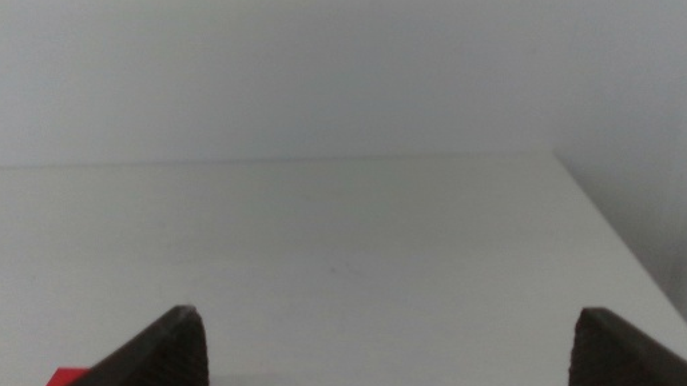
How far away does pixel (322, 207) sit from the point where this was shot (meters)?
0.544
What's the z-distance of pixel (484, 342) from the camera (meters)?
0.388
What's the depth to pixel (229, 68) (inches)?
24.4
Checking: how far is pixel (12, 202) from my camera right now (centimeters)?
55.4
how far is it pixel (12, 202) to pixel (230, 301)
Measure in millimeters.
262
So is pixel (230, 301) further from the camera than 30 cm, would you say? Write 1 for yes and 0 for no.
1
